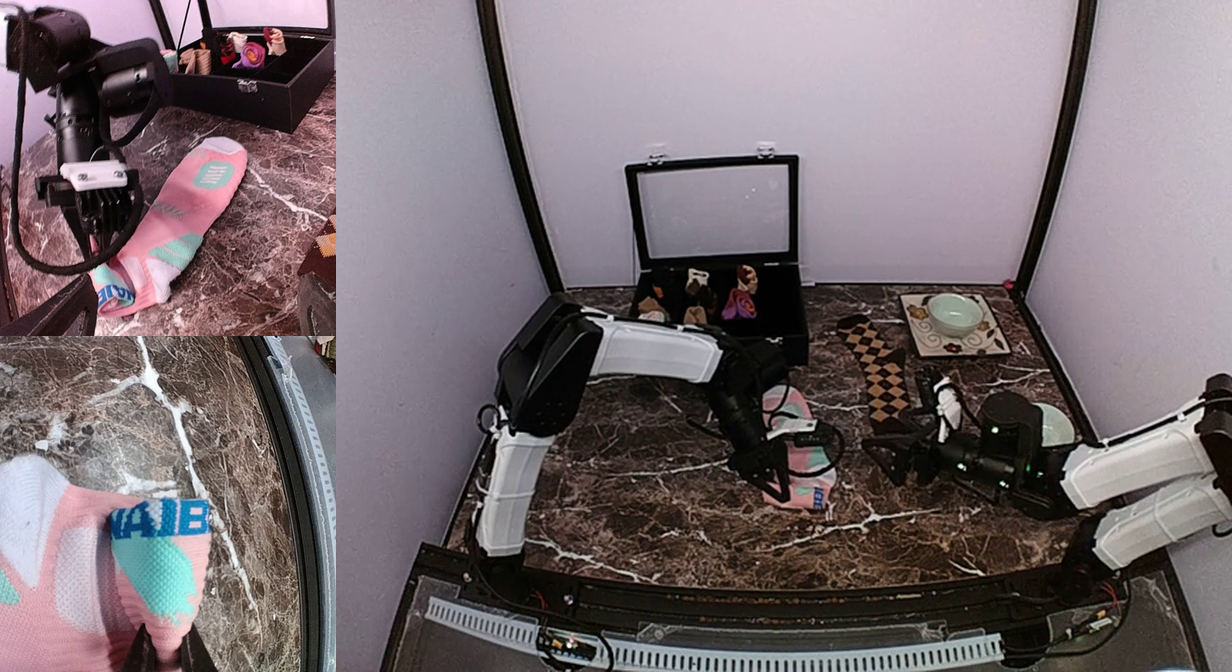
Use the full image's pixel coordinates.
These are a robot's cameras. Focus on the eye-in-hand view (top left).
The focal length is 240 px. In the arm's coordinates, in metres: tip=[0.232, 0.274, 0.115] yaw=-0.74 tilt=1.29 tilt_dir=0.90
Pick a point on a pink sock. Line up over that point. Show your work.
Pink sock: at (196, 196)
Spot straight below the gripper: (230, 329)
Gap right in the image: about -0.027 m
Gap up in the image: about 0.147 m
Image right, in the arm's axes = (cos(yaw), sin(yaw)) = (cos(-0.74), sin(-0.74)) = (0.738, -0.674)
Image up, in the arm's axes = (-sin(yaw), cos(yaw)) = (0.674, 0.738)
Move = gap right * image right + gap up * image up = -0.027 * (0.738, -0.674) + 0.147 * (0.674, 0.738) = (0.079, 0.127) m
New position = tip + move = (0.232, 0.274) + (0.079, 0.127) = (0.311, 0.401) m
Distance to move = sqrt(0.079^2 + 0.127^2) = 0.150 m
Lined up before the move (within 0.02 m)? 0.150 >= 0.02, so no
